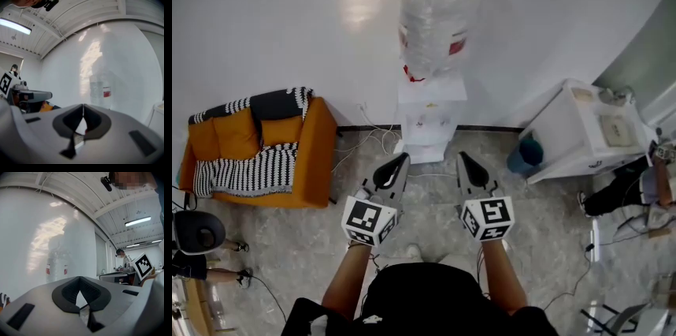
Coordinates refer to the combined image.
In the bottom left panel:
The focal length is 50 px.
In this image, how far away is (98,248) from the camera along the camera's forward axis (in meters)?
2.015

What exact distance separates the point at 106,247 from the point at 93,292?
10.228 feet

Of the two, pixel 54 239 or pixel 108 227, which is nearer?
pixel 54 239

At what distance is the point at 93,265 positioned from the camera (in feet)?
4.183

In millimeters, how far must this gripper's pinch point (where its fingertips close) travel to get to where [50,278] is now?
452

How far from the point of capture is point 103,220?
170.7cm

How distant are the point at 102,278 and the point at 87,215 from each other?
1880mm

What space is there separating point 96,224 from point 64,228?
1.538 metres

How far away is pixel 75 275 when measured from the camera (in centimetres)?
84.4

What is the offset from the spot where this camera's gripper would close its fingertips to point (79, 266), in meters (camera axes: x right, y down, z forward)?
(-0.048, 0.200, 0.828)

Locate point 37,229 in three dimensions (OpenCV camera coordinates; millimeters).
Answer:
(-640, -354, 490)

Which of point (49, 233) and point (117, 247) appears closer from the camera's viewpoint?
point (49, 233)

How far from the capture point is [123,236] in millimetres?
2631

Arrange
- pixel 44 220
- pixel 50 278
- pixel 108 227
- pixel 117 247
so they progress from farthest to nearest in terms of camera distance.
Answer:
pixel 117 247, pixel 108 227, pixel 44 220, pixel 50 278

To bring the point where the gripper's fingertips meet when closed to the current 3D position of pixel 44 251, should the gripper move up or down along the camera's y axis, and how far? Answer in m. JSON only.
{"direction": "up", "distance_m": 0.078}

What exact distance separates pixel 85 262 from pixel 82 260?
9.3 centimetres

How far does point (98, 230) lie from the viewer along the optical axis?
194.4 centimetres

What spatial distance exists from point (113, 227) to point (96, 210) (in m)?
1.291

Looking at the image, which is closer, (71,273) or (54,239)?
(54,239)

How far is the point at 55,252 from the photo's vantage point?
0.448m

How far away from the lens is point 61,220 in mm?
783

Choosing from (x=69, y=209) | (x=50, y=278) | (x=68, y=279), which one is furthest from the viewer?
(x=69, y=209)

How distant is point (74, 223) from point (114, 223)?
1913 mm

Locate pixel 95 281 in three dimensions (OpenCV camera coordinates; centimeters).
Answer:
(2.6, 5.2, 8.2)

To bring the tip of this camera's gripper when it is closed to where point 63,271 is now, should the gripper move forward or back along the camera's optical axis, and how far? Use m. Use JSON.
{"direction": "forward", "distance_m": 0.356}

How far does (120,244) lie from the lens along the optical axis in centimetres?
357.9

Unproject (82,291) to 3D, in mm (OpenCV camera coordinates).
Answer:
(2, 81, 91)
